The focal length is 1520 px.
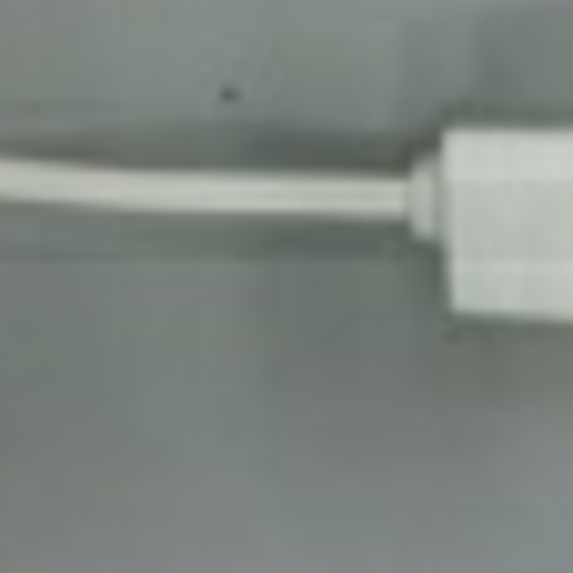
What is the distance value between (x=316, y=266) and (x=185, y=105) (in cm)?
3.6

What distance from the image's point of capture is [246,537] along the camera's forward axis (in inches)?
11.27

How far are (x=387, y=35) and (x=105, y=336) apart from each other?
75mm

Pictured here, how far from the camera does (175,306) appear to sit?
0.909 ft

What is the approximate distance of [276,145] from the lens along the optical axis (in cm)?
26.5

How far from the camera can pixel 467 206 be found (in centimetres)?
24.0

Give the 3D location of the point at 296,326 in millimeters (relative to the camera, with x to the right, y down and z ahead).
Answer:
(2, 7, 274)

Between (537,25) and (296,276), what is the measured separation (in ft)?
0.200

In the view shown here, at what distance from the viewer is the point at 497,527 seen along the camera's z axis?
27.8cm

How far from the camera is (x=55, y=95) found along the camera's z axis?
0.270 meters

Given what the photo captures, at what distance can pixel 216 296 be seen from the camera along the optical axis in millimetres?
275

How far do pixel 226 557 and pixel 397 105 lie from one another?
92 millimetres

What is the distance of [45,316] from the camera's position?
28.1cm

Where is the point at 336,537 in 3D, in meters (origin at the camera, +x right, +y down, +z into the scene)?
(0.009, 0.047, 0.283)

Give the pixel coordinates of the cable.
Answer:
(105, 175)
